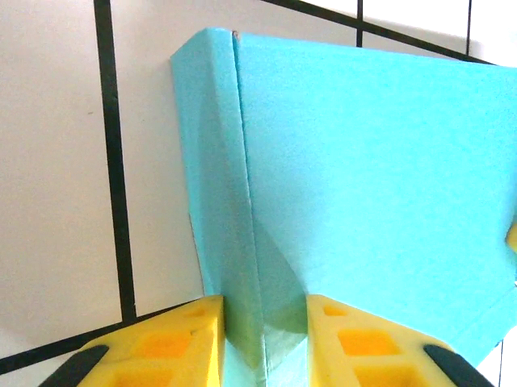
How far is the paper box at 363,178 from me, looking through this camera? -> Somewhere near 10.9 centimetres.
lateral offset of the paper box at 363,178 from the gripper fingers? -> That's 3.5 centimetres to the right.
